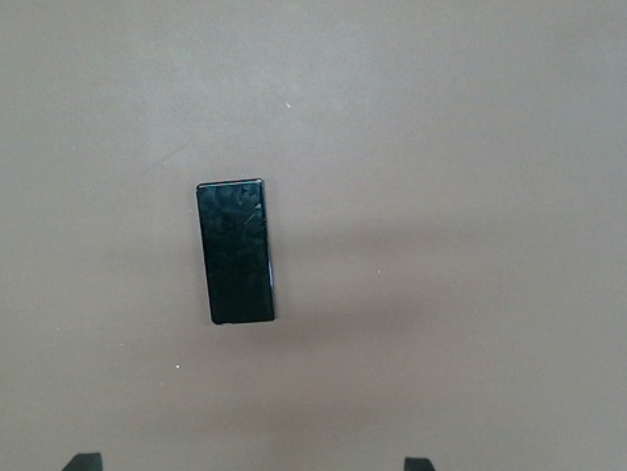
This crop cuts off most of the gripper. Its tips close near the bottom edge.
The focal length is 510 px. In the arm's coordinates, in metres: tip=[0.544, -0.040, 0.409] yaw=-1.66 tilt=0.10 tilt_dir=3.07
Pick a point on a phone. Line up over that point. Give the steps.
Phone: at (233, 250)
Spot straight below the gripper: (277, 256)
Error right in the picture ≈ -0.048 m
Error up in the picture ≈ 0.008 m
Picture right, in the arm's axes = (cos(yaw), sin(yaw)) = (cos(-1.66), sin(-1.66)) = (-0.089, -0.996)
Picture up, in the arm's axes = (-sin(yaw), cos(yaw)) = (0.996, -0.089)
Move = error right × picture right + error up × picture up = -0.048 × (-0.089, -0.996) + 0.008 × (0.996, -0.089) = (0.012, 0.047) m
Goal = tip + move = (0.544, -0.040) + (0.012, 0.047) = (0.556, 0.007) m
Length of the move = √(0.012² + 0.047²) = 0.049 m
Lined up already (within 0.02 m)? 0.049 ≥ 0.02, so no
